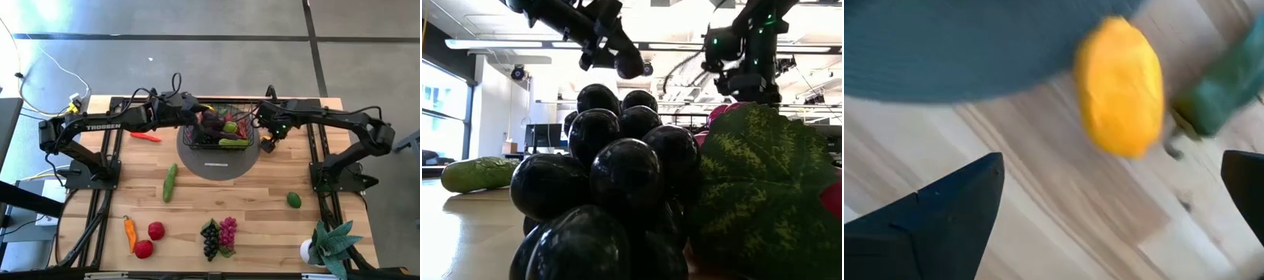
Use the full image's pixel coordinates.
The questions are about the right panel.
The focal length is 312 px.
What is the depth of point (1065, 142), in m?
0.21
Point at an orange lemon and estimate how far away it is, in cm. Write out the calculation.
Pixel: (1119, 87)
Edges: (1108, 18), (1131, 158)
Span in pixels = sqrt((1131 - 1108)^2 + (158 - 18)^2) = 142 px
Physical span: about 7.7 cm
Distance = focal length * physical span / span in pixels = 312 * 7.7 / 142 = 16.9 cm
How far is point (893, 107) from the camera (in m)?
0.20
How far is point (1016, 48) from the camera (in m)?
0.19
